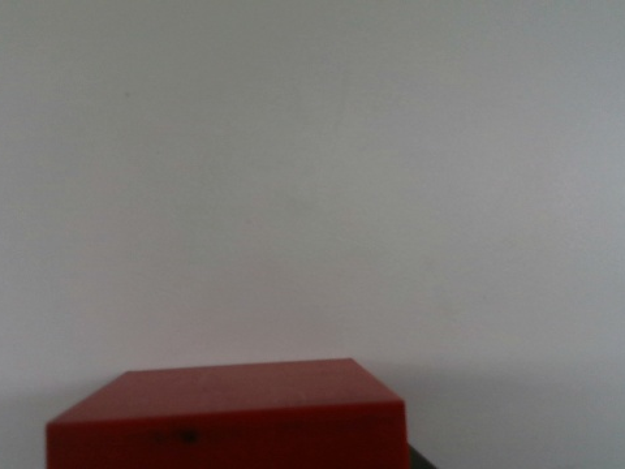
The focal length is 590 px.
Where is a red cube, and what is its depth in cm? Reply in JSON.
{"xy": [225, 417], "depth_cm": 8.0}
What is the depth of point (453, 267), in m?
0.112
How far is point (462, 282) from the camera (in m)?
0.112
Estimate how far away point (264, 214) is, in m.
0.113
